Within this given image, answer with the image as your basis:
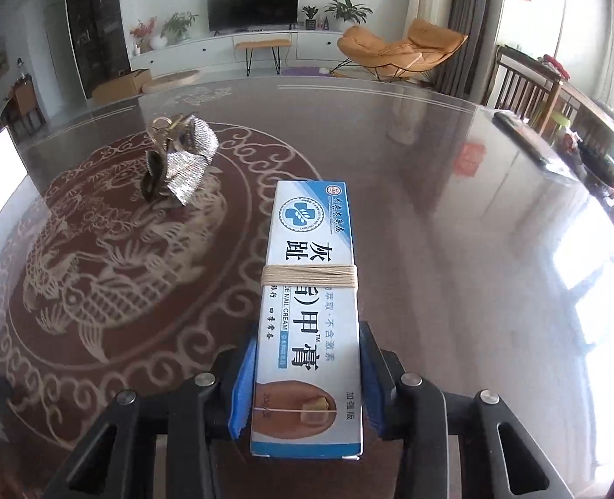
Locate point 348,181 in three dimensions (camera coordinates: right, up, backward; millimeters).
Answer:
(33, 54, -211)

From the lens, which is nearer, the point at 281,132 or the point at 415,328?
the point at 415,328

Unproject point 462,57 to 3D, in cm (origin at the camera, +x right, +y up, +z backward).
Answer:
(129.1, 162.2, -155.5)

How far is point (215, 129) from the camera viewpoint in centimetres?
26.8

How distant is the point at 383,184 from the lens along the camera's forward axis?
0.21 meters

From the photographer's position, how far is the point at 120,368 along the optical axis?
0.365ft

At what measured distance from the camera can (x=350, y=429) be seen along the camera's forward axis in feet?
0.26

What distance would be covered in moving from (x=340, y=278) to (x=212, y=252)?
0.09 m

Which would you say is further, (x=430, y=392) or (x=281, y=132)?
(x=281, y=132)

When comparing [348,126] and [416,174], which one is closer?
[416,174]

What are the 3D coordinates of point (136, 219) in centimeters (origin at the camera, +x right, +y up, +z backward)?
(-13.3, 2.5, -18.0)

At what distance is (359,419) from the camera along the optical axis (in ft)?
0.27

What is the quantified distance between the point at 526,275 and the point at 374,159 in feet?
0.55

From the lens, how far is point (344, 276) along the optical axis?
118 millimetres

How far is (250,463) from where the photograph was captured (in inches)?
3.54

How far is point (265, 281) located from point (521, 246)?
0.21 metres

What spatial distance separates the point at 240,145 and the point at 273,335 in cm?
20.1

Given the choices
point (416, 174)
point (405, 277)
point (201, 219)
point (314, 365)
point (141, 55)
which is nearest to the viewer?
point (314, 365)

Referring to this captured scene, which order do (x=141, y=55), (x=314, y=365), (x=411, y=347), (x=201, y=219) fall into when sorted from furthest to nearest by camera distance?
(x=141, y=55) > (x=201, y=219) > (x=411, y=347) > (x=314, y=365)

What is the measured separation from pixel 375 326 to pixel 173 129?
192mm

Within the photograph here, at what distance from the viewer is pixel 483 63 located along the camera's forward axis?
1429mm

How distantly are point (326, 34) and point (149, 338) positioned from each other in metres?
2.73

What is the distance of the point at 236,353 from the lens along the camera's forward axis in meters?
0.09
